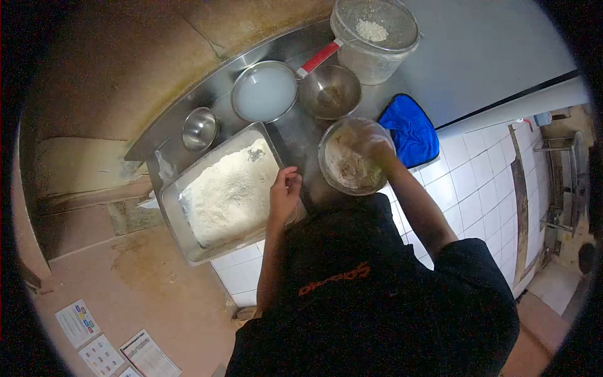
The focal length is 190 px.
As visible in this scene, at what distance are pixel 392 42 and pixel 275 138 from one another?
504mm

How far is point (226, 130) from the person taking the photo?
68.5 centimetres

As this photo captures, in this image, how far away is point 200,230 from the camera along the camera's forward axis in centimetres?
72.1

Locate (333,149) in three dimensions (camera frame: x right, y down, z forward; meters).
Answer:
(0.077, -0.124, 0.577)

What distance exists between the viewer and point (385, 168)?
43.3 centimetres

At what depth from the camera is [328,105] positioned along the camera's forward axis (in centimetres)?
63.1

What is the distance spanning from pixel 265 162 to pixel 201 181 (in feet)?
0.934

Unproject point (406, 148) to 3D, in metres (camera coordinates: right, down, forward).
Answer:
(0.333, -0.141, 0.582)

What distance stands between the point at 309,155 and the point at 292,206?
0.234 m

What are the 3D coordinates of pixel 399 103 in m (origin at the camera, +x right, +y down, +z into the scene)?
(0.323, -0.305, 0.573)

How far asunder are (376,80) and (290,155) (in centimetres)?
39.2

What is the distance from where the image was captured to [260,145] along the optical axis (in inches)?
25.63

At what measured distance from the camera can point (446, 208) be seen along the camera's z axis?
140.7 centimetres

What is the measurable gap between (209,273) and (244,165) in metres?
1.391

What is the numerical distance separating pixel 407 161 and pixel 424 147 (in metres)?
0.087

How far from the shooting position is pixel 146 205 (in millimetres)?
999

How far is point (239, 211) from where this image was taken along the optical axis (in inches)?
25.36

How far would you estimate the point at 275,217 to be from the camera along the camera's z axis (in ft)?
1.514
